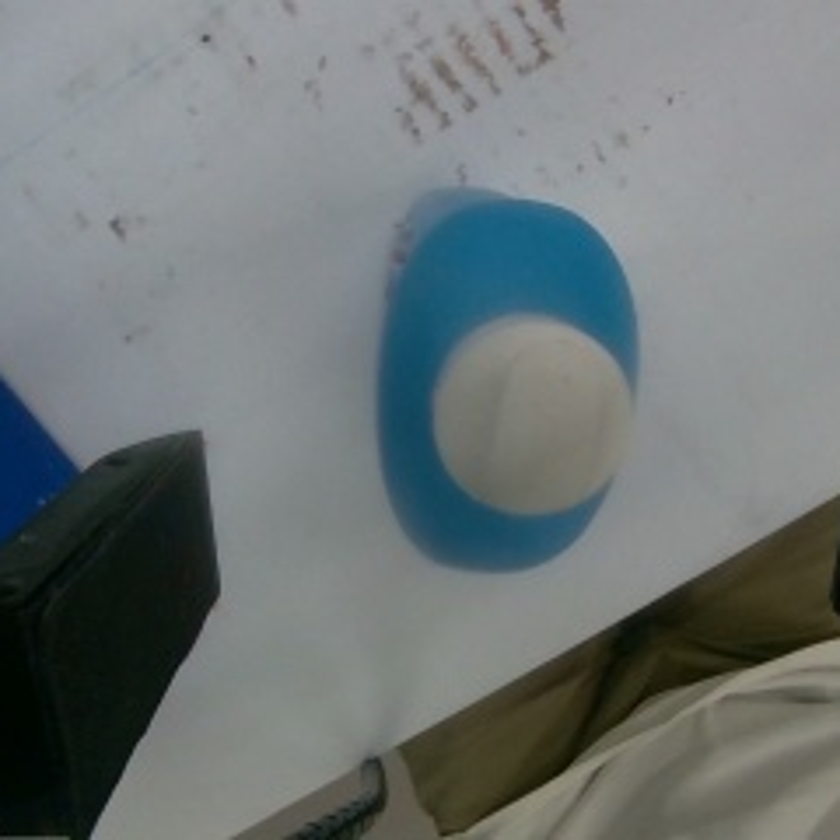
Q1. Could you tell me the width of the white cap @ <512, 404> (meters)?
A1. ~0.031 m.

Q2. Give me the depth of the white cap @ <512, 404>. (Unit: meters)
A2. ~0.116 m.

